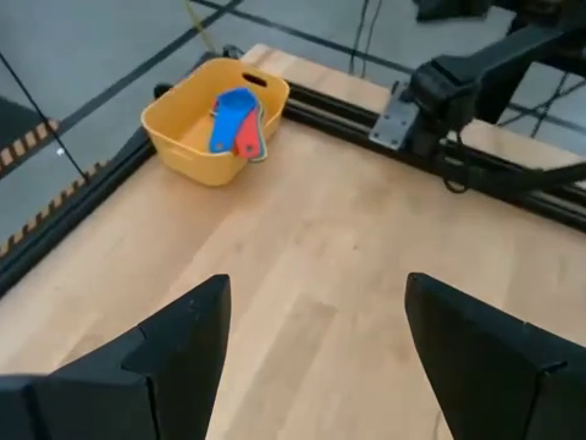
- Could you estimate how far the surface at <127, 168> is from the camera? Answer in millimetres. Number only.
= 579
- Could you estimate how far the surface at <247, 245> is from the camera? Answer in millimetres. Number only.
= 526
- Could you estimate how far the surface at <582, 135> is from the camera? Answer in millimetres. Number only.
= 2091
